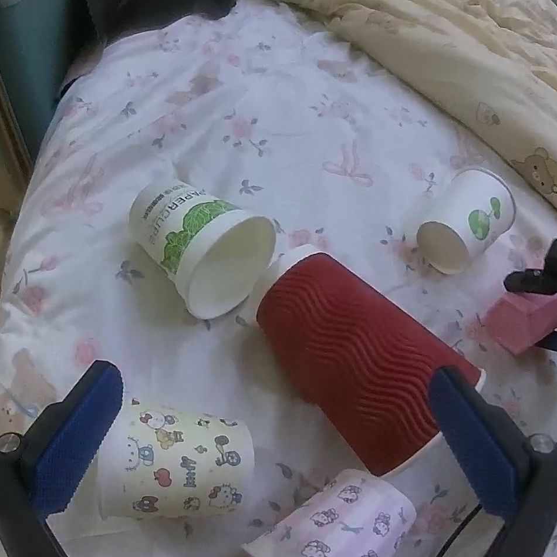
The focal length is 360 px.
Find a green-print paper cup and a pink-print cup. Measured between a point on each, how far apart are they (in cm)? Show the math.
Green-print paper cup: at (201, 250), depth ≈ 19.2 cm
Pink-print cup: at (343, 537), depth ≈ 12.5 cm
Difference across the image ≈ 14.7 cm
Depth difference = 19.2 - 12.5 = 6.7 cm
Total distance = √(difference across the image² + depth difference²) = √(14.7² + 6.7²) = 16.2 cm
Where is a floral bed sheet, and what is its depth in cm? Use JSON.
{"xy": [272, 120], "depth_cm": 34.3}
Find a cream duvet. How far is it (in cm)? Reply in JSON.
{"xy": [506, 50], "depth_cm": 46.1}
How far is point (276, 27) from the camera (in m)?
0.48
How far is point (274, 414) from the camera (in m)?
0.21
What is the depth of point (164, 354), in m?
0.21
